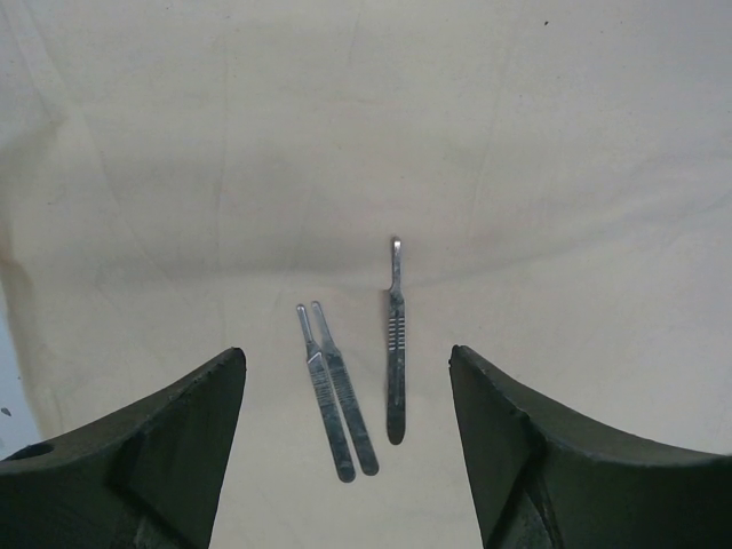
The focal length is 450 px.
Measured along the approach axis, the fingertips are short of the cloth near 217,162 by 11.2 cm.
From the lens, the slim silver instrument near 316,365 is about 26.3 cm away.
The lateral shift required before the jaws line up with the slim silver instrument near 316,365 is 2.5 cm left.
